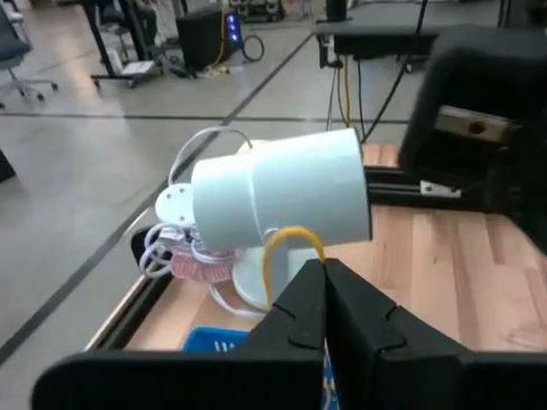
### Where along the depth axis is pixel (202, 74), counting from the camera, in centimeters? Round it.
Approximately 426 centimeters.

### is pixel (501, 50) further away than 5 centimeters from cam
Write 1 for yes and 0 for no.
1

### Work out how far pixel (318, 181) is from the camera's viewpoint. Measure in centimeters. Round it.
It's 30 centimeters away.

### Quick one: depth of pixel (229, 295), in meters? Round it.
The camera is 0.41 meters from pixel (229, 295).

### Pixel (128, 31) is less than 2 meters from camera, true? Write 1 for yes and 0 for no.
0

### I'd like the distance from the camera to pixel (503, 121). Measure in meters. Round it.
0.13 meters or so.

